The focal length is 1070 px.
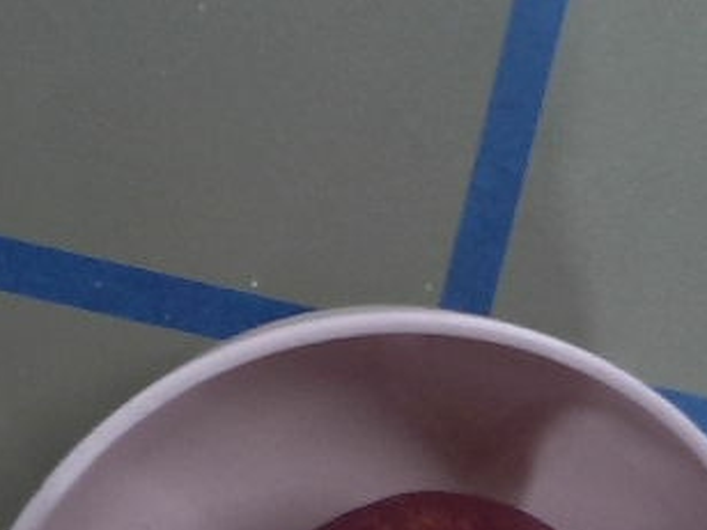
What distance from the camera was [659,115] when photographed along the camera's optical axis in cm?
19.9

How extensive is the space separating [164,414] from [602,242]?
8.7cm

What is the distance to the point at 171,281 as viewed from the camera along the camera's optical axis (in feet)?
0.646

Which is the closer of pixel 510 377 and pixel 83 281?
pixel 510 377

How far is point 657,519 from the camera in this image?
6.90 inches

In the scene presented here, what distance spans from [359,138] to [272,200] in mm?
20

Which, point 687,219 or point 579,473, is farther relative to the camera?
point 687,219

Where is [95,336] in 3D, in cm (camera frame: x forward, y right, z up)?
(19.8, -4.8, -1.3)

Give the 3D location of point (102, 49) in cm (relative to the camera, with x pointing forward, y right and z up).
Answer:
(18.8, -4.5, 3.9)

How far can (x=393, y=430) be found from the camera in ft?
0.617

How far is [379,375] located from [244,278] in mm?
34

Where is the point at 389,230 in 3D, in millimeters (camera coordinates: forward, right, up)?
(199, 7, 6)

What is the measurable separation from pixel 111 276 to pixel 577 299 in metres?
0.088

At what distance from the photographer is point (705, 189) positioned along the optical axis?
20.2 centimetres

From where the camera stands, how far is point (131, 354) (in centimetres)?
19.9

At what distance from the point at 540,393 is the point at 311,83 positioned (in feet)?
0.224

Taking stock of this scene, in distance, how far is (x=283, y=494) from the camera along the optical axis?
19.2cm

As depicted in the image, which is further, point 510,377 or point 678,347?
point 678,347

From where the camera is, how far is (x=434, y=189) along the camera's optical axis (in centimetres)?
19.8

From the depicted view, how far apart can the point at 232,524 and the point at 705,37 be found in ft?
0.405

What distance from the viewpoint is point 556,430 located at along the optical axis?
178 mm
